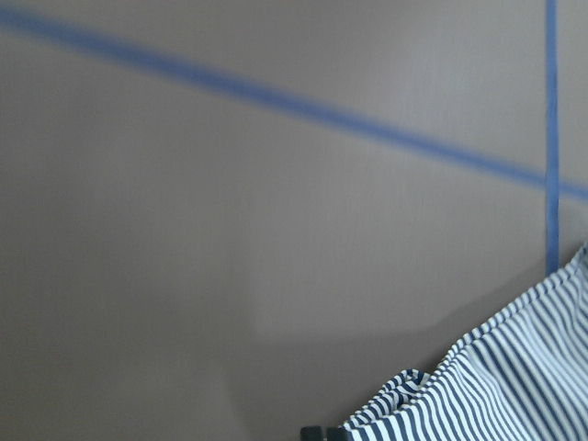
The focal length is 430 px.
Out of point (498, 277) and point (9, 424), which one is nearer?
point (9, 424)

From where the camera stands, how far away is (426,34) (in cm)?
30.4

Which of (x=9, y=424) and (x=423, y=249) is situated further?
(x=423, y=249)

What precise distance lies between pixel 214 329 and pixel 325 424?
0.251 ft

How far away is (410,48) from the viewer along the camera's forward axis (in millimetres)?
296

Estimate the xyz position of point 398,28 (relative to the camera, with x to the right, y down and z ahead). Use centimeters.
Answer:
(7.3, -13.7, 29.9)

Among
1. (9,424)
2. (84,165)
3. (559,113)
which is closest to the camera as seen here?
(9,424)

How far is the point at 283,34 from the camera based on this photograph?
27.4 cm

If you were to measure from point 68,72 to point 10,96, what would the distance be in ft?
0.108

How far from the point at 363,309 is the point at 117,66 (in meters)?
0.197

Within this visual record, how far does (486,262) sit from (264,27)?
206 millimetres

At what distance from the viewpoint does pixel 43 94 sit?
23.0 centimetres

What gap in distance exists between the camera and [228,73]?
0.847ft

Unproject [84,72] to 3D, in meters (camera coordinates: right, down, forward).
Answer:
(-0.117, -0.084, 0.237)

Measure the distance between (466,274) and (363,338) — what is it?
8.0cm

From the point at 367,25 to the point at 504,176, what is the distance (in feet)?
0.457

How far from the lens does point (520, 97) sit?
30.8cm

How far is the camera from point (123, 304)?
0.217 metres

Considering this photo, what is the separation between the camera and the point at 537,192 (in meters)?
0.292

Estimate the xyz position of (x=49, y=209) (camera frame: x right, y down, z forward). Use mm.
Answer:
(-126, -7, 219)

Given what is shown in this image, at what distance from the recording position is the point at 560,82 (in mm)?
321

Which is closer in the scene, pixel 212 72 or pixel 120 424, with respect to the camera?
pixel 120 424

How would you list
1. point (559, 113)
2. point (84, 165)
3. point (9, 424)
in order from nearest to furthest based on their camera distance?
point (9, 424), point (84, 165), point (559, 113)
